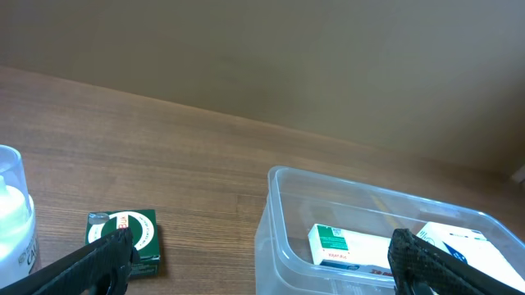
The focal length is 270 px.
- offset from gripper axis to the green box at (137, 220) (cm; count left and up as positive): 13, -11
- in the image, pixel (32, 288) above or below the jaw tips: below
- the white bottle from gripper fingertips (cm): 15
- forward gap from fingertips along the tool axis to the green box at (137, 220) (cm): 14
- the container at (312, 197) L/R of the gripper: right
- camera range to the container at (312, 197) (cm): 31
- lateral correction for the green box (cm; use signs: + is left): 13
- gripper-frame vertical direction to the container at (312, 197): down
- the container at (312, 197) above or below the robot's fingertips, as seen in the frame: above
